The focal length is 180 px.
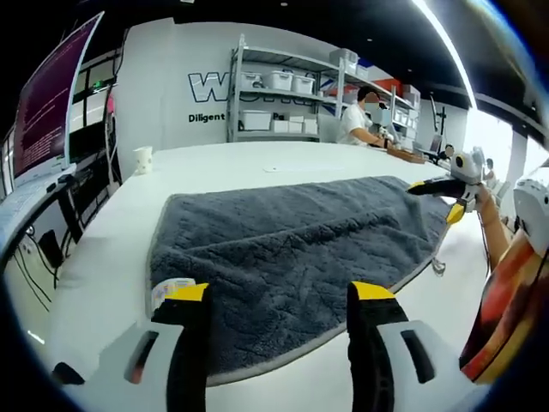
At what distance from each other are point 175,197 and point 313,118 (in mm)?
2954

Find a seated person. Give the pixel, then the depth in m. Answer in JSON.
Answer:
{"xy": [355, 116], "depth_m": 1.458}

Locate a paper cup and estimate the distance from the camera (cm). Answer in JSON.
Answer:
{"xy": [143, 158], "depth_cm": 45.3}

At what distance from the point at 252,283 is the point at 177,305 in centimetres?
9.8

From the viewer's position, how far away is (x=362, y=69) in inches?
90.45

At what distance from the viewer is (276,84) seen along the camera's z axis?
6.087 feet

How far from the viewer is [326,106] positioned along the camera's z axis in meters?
2.914

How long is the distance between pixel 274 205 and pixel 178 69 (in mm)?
2737

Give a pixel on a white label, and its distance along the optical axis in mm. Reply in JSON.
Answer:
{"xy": [170, 287], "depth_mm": 136}

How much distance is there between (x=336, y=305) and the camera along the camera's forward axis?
14.6cm

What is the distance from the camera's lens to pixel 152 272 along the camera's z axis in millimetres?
151

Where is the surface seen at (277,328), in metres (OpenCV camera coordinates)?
(-0.001, 0.101, 0.125)

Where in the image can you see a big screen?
(51, 94)

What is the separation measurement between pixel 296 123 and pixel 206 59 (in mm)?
1708

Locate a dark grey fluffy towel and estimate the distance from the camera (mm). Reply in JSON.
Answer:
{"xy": [292, 240], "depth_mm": 225}

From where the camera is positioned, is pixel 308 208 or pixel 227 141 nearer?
pixel 308 208

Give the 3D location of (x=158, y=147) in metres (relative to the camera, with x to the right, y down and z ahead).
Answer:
(-1.708, -0.831, 2.086)

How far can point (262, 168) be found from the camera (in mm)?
543

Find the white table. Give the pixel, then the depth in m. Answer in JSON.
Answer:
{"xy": [223, 163], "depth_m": 0.587}

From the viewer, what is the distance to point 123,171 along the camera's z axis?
1908mm

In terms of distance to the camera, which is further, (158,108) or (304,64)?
(304,64)

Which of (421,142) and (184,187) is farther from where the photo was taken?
(421,142)

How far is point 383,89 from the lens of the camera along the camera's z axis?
2632mm
